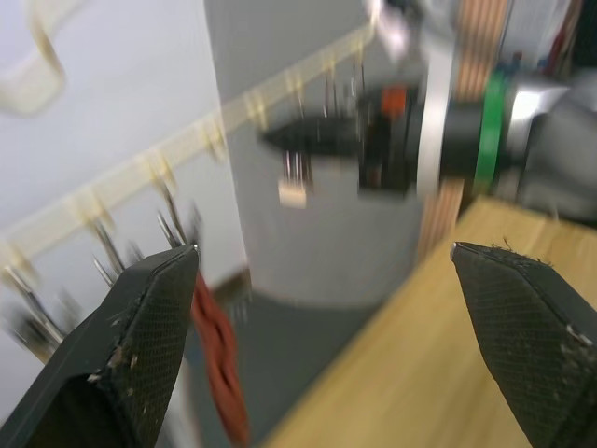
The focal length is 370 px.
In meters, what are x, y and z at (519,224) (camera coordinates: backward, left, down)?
(-0.505, -0.314, 0.004)

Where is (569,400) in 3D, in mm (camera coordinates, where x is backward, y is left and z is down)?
(-61, -47, 31)

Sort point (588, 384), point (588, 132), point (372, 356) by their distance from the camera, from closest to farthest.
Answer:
point (588, 384), point (588, 132), point (372, 356)

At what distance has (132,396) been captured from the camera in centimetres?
6.3

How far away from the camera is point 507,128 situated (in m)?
0.165

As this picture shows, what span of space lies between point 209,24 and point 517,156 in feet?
2.982

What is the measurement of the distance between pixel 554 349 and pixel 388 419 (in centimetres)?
27.6

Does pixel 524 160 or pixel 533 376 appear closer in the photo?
pixel 533 376

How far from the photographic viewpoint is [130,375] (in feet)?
0.203

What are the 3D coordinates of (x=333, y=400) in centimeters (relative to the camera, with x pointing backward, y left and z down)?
(-31.5, -3.3, 15.6)

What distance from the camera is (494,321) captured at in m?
0.084

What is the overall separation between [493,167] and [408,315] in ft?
0.812

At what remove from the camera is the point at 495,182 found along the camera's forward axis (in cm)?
17.5

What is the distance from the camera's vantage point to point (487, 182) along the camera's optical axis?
17.6 centimetres

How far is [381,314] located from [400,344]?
0.041 m

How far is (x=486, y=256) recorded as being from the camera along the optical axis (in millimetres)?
89

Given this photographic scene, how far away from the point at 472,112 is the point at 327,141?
0.075m

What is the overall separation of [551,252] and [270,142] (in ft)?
1.363

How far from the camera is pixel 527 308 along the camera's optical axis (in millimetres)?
71

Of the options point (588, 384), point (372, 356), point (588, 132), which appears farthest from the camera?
point (372, 356)

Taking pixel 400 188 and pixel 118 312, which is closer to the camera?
pixel 118 312

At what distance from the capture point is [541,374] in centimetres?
6.8

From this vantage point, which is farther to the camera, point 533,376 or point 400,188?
point 400,188
